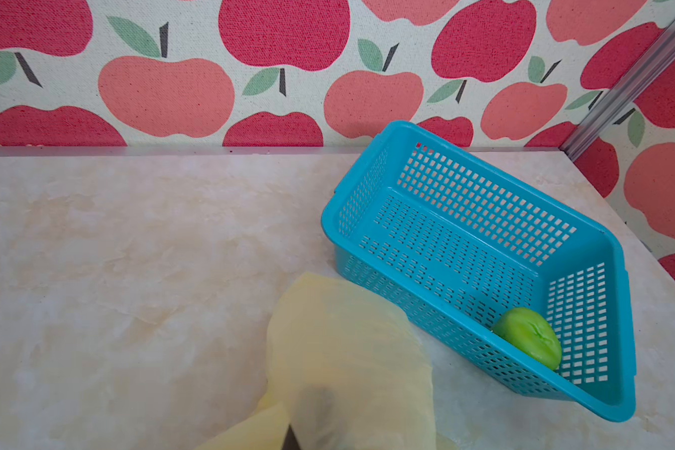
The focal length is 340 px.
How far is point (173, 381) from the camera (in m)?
0.352
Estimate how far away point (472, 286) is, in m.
0.497
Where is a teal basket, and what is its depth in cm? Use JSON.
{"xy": [448, 236], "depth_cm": 54.7}
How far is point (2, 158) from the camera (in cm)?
47.3
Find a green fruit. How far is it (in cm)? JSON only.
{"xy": [522, 326], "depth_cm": 39.2}
